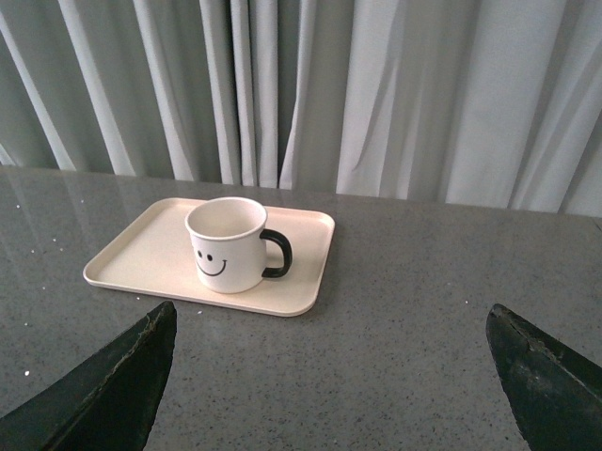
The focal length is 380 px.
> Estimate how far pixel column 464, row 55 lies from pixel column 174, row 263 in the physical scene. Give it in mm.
499 mm
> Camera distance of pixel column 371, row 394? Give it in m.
0.343 m
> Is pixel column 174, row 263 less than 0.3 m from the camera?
no
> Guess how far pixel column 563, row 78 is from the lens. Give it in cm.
49.2 cm
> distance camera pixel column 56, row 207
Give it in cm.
65.3 cm
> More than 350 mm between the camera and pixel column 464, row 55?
yes
